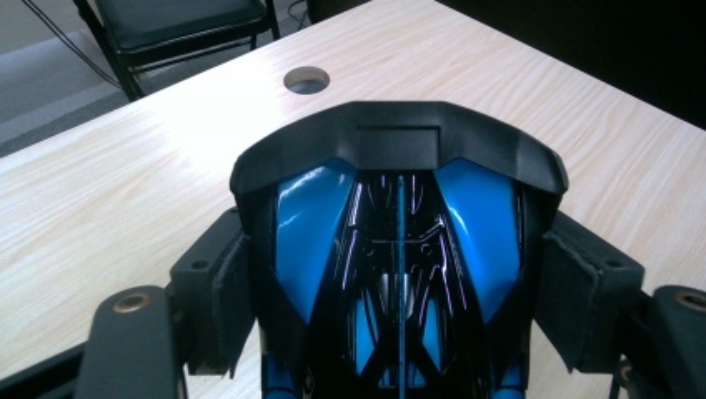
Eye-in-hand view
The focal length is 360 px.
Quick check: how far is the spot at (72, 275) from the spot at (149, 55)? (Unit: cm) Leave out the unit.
77.2

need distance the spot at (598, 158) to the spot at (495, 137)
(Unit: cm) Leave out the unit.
32.7

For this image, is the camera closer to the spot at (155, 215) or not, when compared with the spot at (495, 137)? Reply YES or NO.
NO

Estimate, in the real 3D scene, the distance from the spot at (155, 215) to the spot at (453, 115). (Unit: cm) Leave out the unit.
27.3

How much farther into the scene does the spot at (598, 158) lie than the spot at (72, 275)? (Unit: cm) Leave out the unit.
8.2

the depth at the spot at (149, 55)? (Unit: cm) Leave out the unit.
84.9

